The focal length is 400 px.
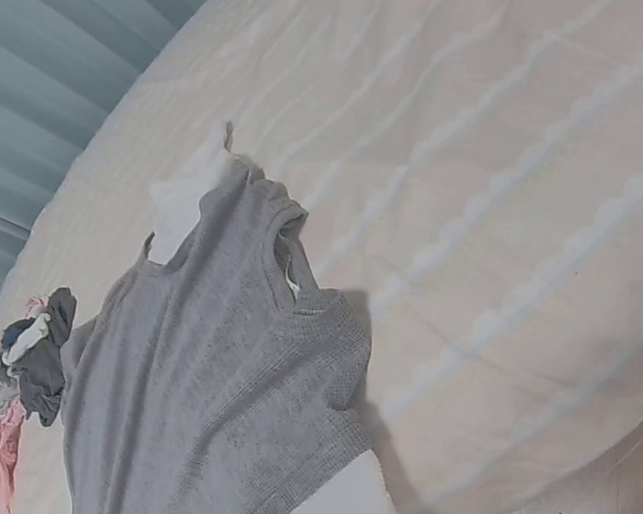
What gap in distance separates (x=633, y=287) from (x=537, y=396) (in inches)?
3.88

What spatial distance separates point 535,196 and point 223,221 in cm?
33.5

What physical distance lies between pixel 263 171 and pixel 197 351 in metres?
0.230

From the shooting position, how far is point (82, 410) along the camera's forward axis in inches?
21.93

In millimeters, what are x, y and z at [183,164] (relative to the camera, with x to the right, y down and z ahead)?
(-232, -160, 680)

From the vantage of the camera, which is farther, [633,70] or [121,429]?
[121,429]

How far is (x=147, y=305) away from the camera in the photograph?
53.7 centimetres

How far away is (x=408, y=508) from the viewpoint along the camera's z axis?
0.263 m

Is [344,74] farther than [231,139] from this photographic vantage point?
No

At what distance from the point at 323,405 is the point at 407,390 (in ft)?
0.211

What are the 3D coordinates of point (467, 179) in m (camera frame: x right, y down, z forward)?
(0.117, -0.065, 0.318)

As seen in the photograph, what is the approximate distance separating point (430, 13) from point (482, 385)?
0.397 m

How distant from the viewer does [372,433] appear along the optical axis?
0.286 m

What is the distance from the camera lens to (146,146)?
34.36 inches

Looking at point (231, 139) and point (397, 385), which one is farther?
point (231, 139)

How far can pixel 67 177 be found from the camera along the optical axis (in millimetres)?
1339

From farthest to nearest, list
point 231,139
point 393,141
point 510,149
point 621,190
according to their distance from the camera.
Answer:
point 231,139, point 393,141, point 510,149, point 621,190

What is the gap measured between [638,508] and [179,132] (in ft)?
3.336

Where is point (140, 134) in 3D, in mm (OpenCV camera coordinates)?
(-437, -304, 950)

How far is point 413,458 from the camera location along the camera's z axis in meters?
0.266

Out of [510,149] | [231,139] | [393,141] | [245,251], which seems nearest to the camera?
[510,149]

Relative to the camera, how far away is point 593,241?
243 millimetres

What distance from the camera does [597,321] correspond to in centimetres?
22.9
